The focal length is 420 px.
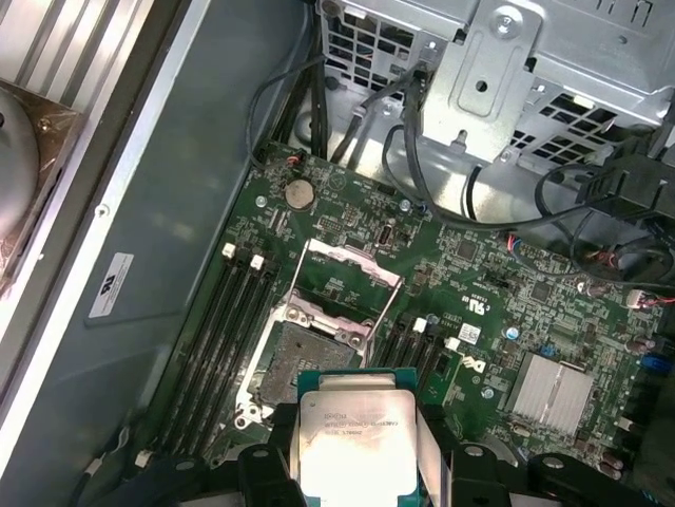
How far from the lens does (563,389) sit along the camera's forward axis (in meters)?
0.275

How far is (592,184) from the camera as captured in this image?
23.8 centimetres

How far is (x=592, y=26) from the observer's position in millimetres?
216

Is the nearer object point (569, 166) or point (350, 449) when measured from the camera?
point (350, 449)

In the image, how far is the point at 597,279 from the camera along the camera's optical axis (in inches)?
11.30

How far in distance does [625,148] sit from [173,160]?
9.50 inches

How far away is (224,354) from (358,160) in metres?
0.169

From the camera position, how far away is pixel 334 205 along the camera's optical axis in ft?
0.966

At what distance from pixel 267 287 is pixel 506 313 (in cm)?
16.6

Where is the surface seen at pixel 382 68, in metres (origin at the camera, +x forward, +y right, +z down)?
(0.271, 0.031, -0.123)

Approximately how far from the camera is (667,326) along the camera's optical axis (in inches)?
11.14

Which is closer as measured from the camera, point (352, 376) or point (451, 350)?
point (352, 376)

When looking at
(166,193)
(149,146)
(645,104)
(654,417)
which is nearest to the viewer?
(149,146)

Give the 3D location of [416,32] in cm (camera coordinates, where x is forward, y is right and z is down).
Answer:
(22.3, 4.3, -12.1)

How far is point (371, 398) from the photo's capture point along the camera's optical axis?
156mm

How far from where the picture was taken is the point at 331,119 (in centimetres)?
31.6

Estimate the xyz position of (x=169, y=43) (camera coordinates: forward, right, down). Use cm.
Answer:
(14.8, -5.9, -7.6)

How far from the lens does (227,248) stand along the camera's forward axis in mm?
275

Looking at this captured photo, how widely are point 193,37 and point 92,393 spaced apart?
17.5cm

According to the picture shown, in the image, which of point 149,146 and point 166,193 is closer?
point 149,146

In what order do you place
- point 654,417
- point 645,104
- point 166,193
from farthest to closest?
point 654,417
point 645,104
point 166,193

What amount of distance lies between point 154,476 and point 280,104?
26.5 centimetres

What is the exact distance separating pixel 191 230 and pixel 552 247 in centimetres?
24.8
